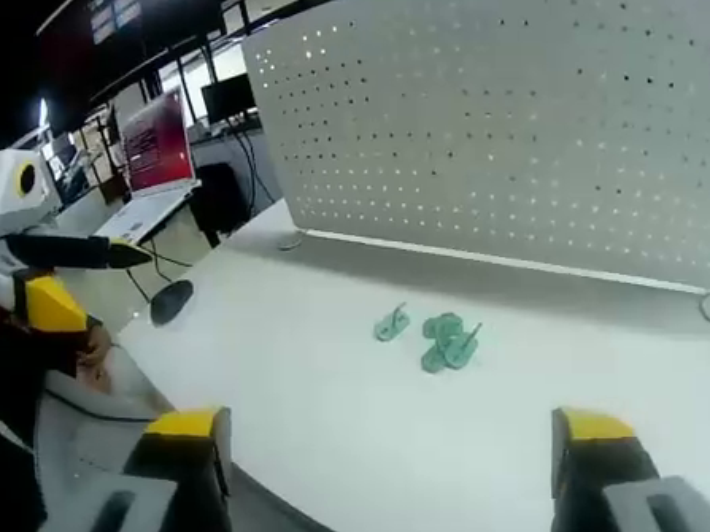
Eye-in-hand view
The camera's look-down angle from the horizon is 34°.
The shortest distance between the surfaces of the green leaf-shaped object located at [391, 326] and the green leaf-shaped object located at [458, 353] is 6 centimeters.
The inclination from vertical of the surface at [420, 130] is 1°.
